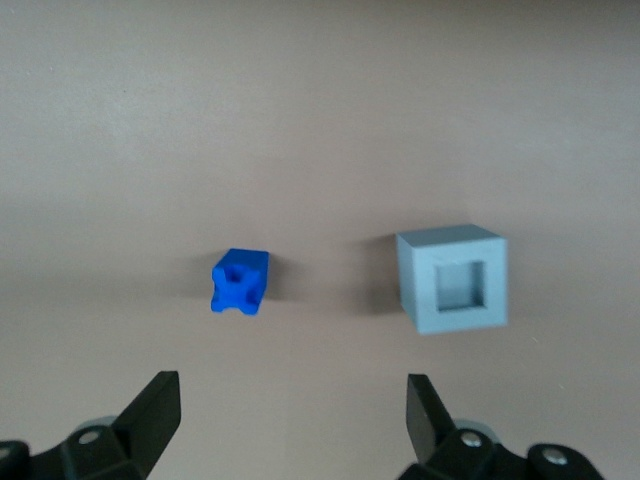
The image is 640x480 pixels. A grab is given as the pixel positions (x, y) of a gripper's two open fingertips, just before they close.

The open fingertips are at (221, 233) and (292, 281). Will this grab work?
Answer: No

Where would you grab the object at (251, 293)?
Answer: [[205, 281], [272, 287]]

